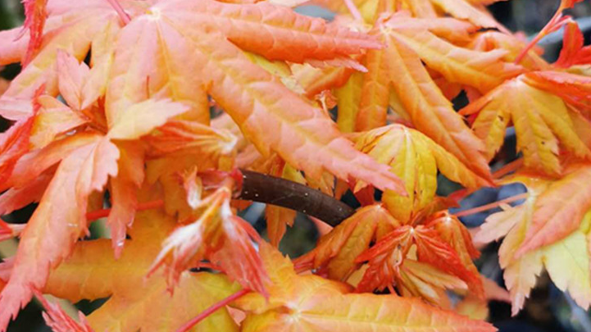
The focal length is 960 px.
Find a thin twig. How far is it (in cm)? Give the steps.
Position in the image: (490, 206)
Edges: (452, 216), (527, 194)
Size in pixels = sqrt((527 - 452)**2 + (216 - 194)**2) = 78 px
Actual size ~ 2.0 cm
Depth = focal length * actual size / size in pixels = 960 * 2.0 / 78 = 24.6 cm
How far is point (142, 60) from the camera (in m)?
0.211
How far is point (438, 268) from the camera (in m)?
0.232
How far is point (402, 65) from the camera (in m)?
0.239
